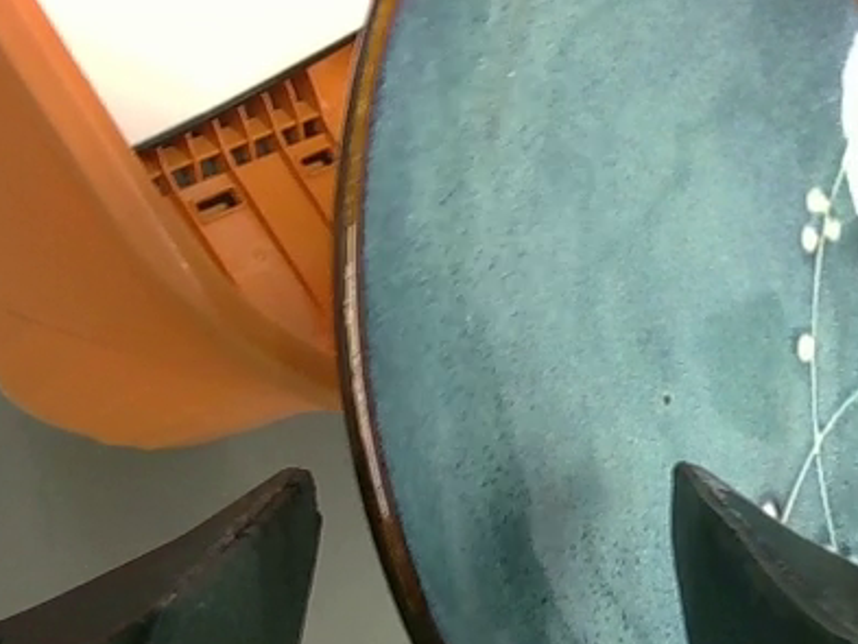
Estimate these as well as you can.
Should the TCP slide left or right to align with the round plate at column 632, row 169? Right
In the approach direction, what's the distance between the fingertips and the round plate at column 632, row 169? 6.0 centimetres
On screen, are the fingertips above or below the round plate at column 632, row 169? Below
